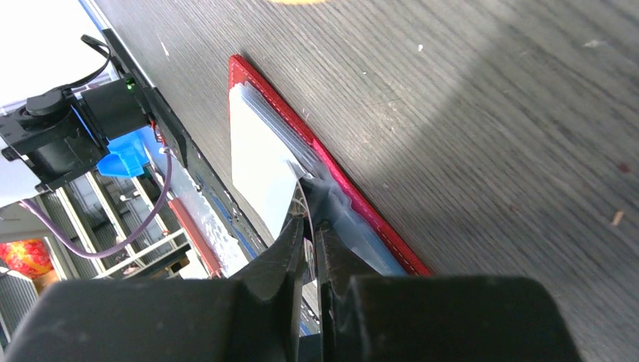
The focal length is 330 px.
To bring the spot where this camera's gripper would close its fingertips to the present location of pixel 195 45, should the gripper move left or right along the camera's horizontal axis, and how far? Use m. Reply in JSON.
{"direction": "left", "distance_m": 0.069}

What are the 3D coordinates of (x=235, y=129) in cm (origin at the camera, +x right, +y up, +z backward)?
(-4.2, 2.9, -17.1)

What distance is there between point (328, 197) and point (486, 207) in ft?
0.217

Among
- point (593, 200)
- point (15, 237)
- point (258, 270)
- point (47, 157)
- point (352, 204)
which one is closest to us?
point (593, 200)

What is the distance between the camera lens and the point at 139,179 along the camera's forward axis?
399.4 cm

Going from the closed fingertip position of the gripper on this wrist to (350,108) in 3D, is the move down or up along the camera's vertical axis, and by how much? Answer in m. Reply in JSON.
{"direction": "up", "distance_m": 0.043}

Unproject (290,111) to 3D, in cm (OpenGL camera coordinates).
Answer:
(-1.1, 3.1, -13.8)

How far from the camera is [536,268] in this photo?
0.260 feet

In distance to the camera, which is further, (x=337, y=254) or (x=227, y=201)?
(x=227, y=201)

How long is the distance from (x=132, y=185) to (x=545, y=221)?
4.410 meters

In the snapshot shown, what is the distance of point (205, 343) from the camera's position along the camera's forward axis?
31mm

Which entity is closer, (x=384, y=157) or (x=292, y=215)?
(x=384, y=157)

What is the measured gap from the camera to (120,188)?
12.610ft

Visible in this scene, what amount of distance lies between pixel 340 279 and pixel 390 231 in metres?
0.049

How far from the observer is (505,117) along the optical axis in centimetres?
6.8

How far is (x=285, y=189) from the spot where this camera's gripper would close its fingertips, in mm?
23

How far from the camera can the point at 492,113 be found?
6.9 cm

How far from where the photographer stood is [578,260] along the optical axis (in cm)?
7.0

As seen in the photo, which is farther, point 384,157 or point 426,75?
point 384,157

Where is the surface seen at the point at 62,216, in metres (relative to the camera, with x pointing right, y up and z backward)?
(-2.842, -0.349, -3.626)

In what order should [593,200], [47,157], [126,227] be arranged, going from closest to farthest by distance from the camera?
[593,200], [47,157], [126,227]

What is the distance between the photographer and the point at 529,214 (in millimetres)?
74

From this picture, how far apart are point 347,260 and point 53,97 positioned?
0.392 metres

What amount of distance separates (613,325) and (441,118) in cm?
5.9

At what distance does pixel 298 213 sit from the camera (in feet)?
0.480

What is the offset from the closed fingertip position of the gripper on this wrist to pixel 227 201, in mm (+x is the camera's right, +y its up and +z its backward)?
(-91, 0, -199)

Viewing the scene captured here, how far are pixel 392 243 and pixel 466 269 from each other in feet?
0.093
